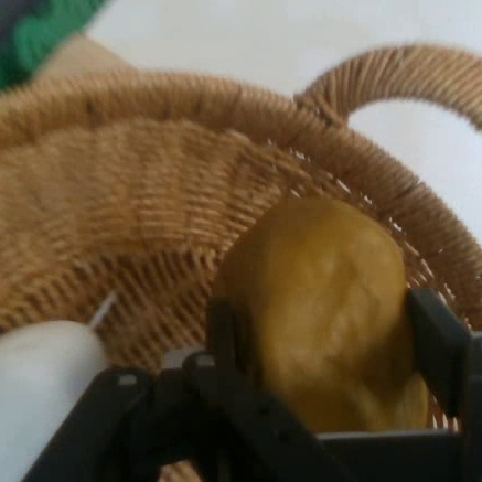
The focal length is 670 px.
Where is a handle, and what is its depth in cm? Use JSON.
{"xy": [450, 78], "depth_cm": 22.4}
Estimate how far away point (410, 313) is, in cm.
17.3
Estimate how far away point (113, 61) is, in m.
0.34
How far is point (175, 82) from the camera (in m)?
0.25
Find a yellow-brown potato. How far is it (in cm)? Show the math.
Pixel: (313, 278)
Edges: (238, 334), (404, 304)
Apparent span = √((404 − 238)² + (334 − 304)²) = 169 px
Real span ≈ 4.3 cm
Distance = focal length × real span / apparent span = 670 × 4.3 / 169 = 17.0 cm
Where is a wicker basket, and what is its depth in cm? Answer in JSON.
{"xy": [56, 195], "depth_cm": 27.4}
